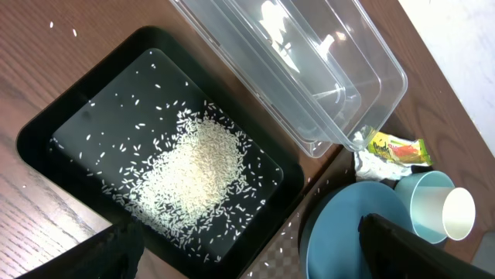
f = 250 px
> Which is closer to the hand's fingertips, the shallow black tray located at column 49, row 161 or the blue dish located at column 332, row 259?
The shallow black tray.
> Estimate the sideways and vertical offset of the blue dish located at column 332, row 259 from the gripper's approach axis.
Right: 5.2 inches and down: 10.5 inches.
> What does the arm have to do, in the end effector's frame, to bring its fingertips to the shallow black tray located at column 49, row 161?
Left: 8.2 inches, down: 2.5 inches and forward: 6.0 inches.
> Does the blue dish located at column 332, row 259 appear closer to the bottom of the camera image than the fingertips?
Yes.
